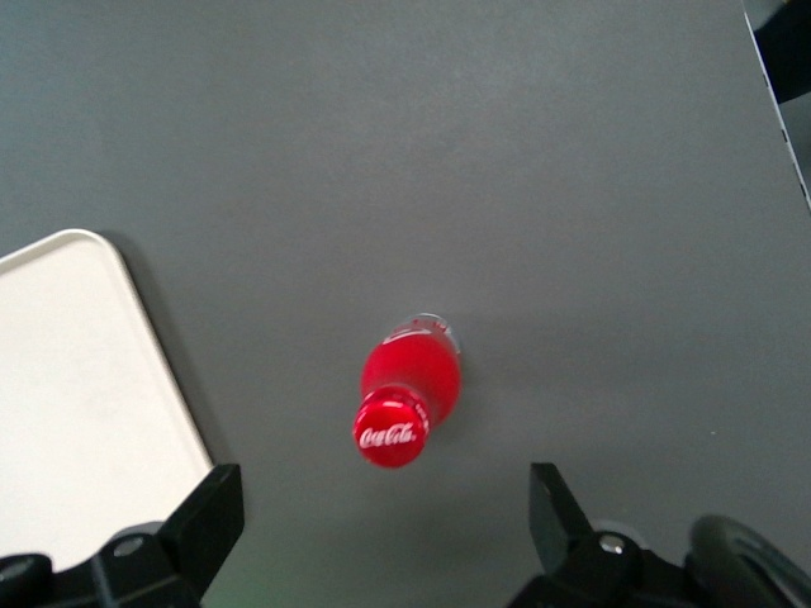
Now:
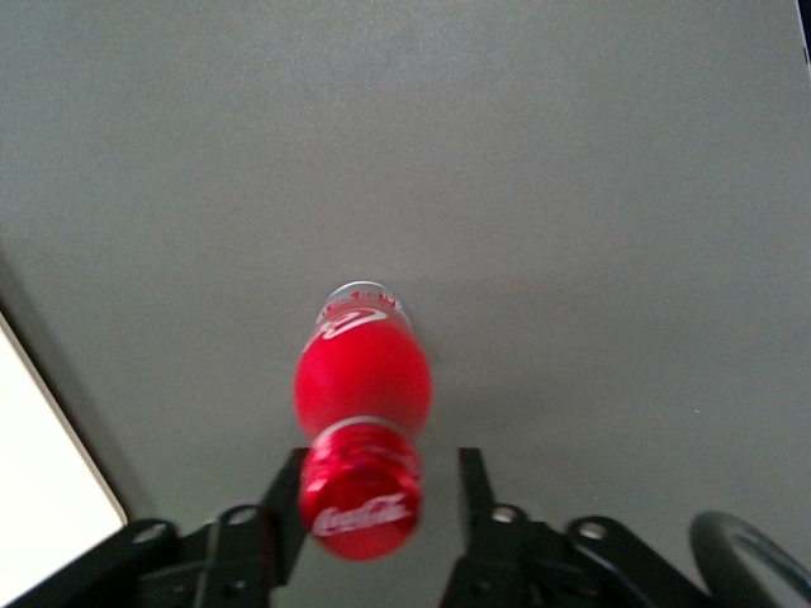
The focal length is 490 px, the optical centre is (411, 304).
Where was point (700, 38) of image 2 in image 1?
[694, 124]
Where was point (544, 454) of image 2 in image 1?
[576, 464]
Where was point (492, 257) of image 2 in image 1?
[529, 296]
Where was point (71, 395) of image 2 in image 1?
[195, 399]
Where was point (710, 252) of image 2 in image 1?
[715, 293]
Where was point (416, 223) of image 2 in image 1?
[468, 268]
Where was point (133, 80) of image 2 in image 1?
[261, 163]
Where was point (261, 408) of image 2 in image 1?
[340, 415]
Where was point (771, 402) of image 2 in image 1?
[782, 426]
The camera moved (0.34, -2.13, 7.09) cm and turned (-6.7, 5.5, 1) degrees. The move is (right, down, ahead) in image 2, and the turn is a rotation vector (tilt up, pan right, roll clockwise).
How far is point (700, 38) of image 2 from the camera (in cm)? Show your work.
Match in image 1: (694, 124)
Lens distortion: small
Without the rotation = (694, 124) rotated by (6.7, -5.5, -1) degrees = (643, 62)
Shift in x = 643 - 700 = -57 px
Pixels from centre = 643 - 411 = 232 px
Depth = (focal length * move right - pixels from centre * move ahead) / shift = (490 * 0.34 - 232 * 7.09) / (-57) = (166.6 - 1644.88) / (-57) = -1478.28 / (-57) = 25.9 cm
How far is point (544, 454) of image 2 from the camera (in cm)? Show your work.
Match in image 1: (576, 464)
Lens distortion: small
Without the rotation = (576, 464) rotated by (6.7, -5.5, -1) degrees = (523, 397)
Shift in y = 397 - 454 = -57 px
Pixels from centre = 397 - 304 = 93 px
Depth = (focal length * move down - pixels from centre * move ahead) / shift = (490 * (-2.13) - 93 * 7.09) / (-57) = (-1043.7 - 659.37) / (-57) = -1703.07 / (-57) = 29.9 cm
